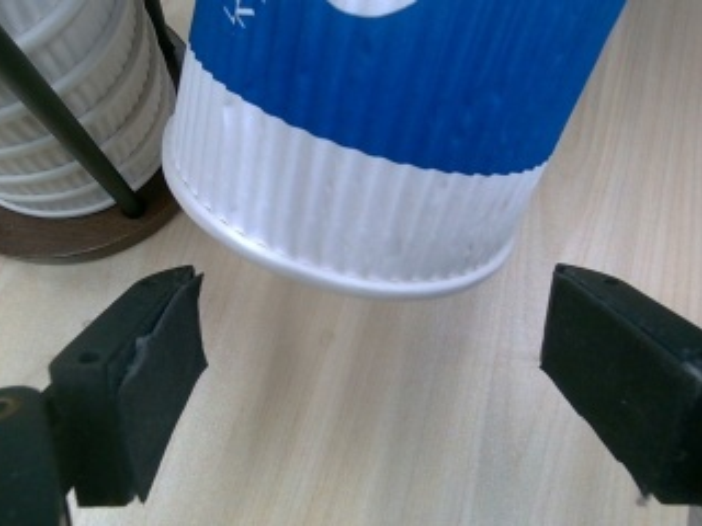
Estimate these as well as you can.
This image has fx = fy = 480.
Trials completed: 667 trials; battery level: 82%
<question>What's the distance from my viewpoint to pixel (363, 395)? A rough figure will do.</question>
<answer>174 mm</answer>
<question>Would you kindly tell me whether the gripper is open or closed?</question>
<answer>The gripper is open.</answer>
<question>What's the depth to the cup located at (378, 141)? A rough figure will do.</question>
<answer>65 mm</answer>
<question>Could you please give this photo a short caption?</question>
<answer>Blue and white cup near a gripper</answer>
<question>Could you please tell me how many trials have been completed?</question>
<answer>667 trials</answer>
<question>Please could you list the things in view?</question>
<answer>Blue and white cup, stacked white cups, dark holder, gripper jaws, pale wood-grain surface</answer>
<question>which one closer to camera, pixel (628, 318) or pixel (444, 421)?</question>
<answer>pixel (628, 318)</answer>
